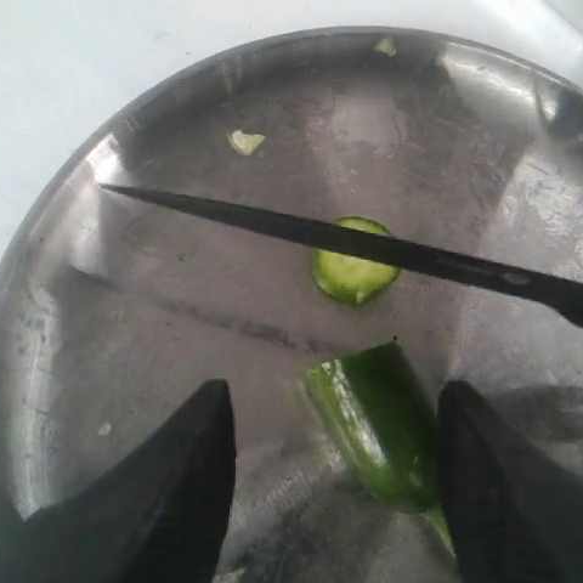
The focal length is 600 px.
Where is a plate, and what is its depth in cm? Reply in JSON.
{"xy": [64, 316], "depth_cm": 16.8}
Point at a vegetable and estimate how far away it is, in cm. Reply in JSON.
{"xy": [380, 419], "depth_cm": 15.2}
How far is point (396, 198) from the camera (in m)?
0.207
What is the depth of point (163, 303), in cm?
17.6
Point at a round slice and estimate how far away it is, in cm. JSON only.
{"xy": [354, 262], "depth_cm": 18.4}
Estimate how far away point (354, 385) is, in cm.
15.6
